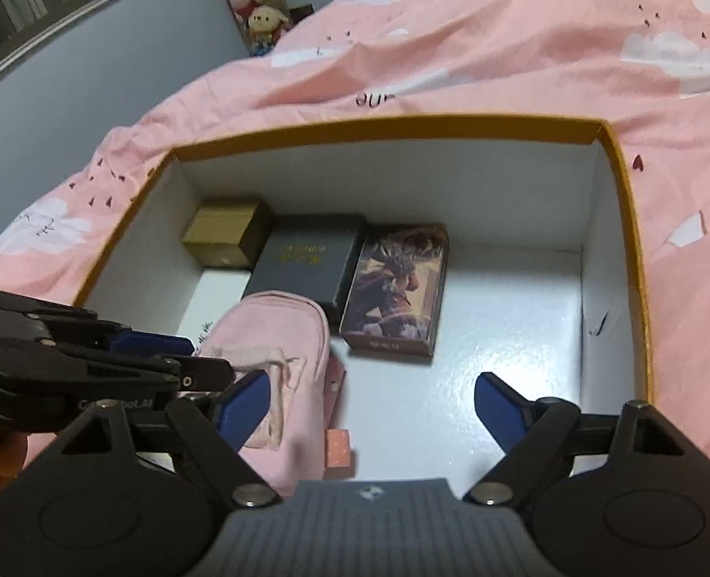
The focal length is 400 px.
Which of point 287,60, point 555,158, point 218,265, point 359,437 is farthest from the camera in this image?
point 287,60

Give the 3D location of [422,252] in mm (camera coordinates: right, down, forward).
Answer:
(44, -23, 261)

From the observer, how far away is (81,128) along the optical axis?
1.11m

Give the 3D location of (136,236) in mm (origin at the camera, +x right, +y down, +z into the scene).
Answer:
(-151, -35, 252)

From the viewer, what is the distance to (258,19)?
1568 millimetres

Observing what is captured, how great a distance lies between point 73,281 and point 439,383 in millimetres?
335

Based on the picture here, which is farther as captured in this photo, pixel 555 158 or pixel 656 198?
pixel 656 198

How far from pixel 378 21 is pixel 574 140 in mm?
640

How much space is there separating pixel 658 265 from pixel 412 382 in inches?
6.72

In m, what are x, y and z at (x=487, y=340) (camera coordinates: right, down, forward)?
(0.081, 0.032, 0.239)

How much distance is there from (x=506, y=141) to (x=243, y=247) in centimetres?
18.4

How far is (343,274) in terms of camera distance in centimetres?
25.9

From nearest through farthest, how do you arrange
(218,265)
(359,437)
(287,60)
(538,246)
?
(359,437) → (538,246) → (218,265) → (287,60)

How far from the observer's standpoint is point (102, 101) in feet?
3.79

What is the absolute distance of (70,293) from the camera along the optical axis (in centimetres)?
30.6

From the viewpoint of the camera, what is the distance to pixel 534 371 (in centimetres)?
21.9

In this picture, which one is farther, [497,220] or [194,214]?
[194,214]

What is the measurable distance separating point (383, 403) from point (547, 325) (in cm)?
11.1

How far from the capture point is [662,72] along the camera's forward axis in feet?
1.00

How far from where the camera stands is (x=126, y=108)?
125.8cm

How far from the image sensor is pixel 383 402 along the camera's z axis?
0.24m

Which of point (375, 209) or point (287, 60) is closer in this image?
point (375, 209)

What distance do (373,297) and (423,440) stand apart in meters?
0.09
